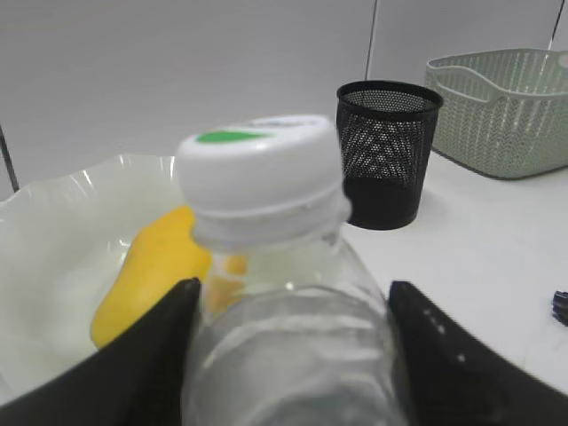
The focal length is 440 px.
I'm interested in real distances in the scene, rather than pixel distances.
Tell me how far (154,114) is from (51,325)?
238 mm

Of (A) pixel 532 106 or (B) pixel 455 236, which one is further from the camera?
(A) pixel 532 106

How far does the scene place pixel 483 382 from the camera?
7.2cm

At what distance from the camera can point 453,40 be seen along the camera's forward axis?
1.985ft

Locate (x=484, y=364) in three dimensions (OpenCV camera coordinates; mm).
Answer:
(36, 30, 79)

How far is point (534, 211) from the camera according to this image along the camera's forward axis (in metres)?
0.38

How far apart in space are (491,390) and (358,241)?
0.870 ft

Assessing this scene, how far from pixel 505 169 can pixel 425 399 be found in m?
0.38

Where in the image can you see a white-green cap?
(258,164)

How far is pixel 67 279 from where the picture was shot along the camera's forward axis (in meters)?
0.28

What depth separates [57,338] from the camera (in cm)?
23.6

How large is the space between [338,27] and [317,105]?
8.9 cm

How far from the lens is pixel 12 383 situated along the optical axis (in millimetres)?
177

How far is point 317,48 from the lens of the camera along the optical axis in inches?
19.68

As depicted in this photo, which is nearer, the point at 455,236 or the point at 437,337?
the point at 437,337

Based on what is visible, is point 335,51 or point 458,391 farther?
point 335,51

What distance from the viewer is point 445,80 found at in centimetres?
45.2

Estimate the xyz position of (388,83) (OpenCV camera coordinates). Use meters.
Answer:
(0.088, -0.096, 0.370)
